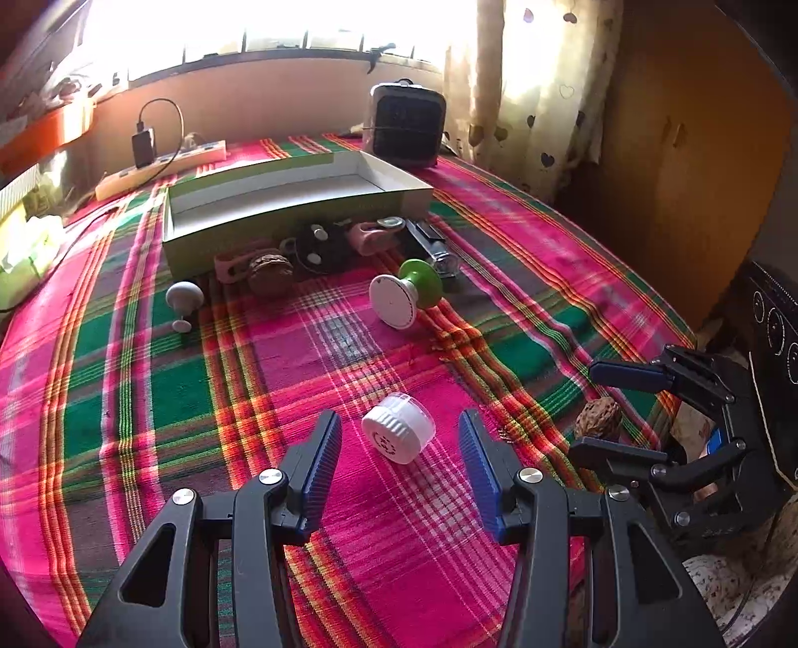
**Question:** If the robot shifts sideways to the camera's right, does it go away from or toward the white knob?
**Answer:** Away from.

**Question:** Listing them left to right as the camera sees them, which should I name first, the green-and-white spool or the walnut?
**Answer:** The green-and-white spool.

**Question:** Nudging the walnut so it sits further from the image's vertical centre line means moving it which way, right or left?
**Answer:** Right.

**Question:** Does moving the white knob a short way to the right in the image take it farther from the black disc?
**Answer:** No.

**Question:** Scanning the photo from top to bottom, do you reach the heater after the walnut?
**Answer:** No.

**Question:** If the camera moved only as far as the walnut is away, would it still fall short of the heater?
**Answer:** Yes.

